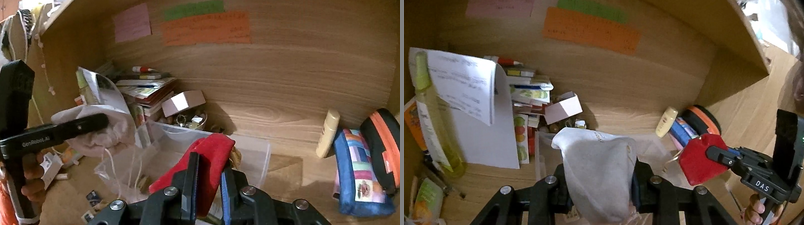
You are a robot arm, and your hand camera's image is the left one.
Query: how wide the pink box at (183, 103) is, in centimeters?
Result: Around 3.5 centimeters, I'd say.
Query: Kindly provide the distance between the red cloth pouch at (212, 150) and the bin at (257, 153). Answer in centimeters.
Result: That's roughly 18.9 centimeters.
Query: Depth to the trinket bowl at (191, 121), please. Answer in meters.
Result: About 0.372 meters.
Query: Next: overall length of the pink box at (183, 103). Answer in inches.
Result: I'd guess 3.8 inches.
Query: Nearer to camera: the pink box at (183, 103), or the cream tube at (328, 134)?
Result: The cream tube is the nearer one.
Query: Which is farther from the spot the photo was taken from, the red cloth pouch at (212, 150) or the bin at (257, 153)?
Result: That would be the bin.
